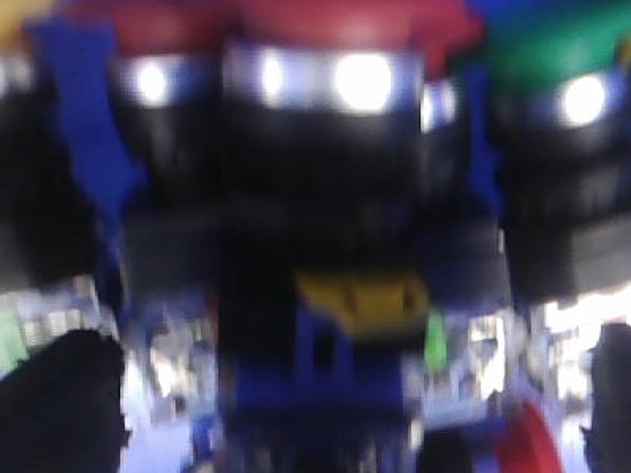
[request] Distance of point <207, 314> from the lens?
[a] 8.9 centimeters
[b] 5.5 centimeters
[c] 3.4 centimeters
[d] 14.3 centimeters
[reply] d
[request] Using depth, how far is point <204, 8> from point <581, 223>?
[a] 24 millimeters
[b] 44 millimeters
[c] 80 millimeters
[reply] c
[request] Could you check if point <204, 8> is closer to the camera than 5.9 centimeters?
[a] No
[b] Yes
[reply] a
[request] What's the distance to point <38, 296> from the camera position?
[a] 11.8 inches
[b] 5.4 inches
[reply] b
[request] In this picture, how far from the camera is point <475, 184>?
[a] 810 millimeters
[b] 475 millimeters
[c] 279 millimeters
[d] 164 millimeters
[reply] d
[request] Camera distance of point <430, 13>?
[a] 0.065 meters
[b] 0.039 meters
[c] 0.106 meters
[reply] c
